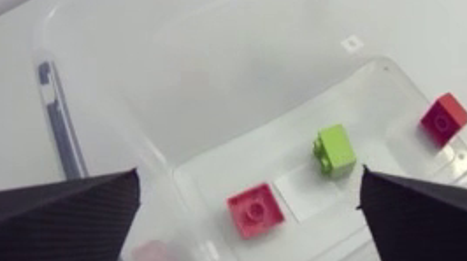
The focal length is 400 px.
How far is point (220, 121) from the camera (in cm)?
30.1
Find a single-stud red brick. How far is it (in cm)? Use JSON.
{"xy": [255, 209], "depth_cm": 27.1}
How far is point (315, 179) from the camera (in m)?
0.30
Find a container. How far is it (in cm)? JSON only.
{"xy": [357, 0], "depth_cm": 28.7}
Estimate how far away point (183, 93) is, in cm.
25.9
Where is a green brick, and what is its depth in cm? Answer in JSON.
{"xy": [332, 151], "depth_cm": 27.8}
